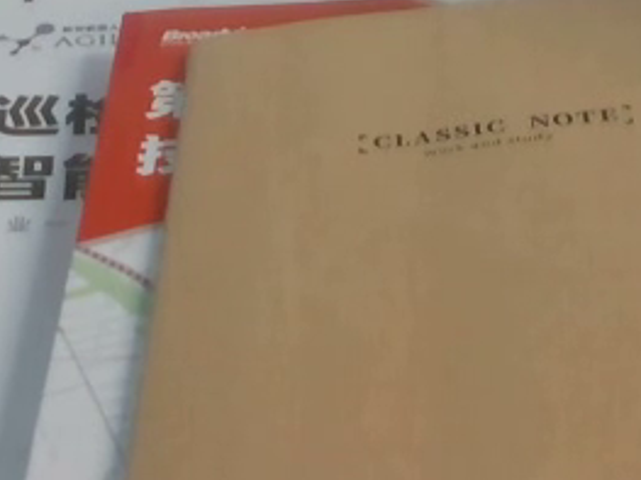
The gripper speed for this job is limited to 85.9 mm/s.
does point (203, 42) sit closer to the lens than the brown notebook at (530, 410) does Answer: no
What's the additional depth of point (244, 125) compared with point (235, 471)? Answer: 80mm
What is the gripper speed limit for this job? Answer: 85.9 mm/s
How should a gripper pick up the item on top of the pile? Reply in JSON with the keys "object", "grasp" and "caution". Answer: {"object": "brown notebook", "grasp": "pinch the cover and pages together at an edge", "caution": "lift gently so the cover does not bend and the items below do not slide"}
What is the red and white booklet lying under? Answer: The red and white booklet is partly under a brown notebook.
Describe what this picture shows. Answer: A plain brown notebook labelled "CLASSIC NOTE" overlaps a red and white printed booklet, with a pale printed item with dark Chinese lettering at the left.
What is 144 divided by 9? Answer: 144 divided by 9 is 16.
